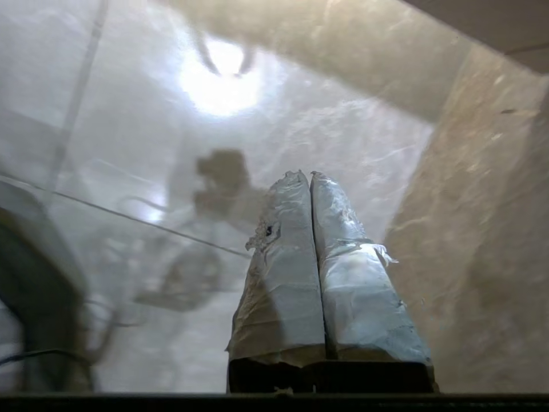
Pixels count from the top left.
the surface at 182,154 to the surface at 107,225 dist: 174 mm.
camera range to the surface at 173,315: 677 mm.
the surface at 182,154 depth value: 611 mm.
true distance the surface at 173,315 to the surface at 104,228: 200 mm.
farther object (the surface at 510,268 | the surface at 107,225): The surface at 107,225.
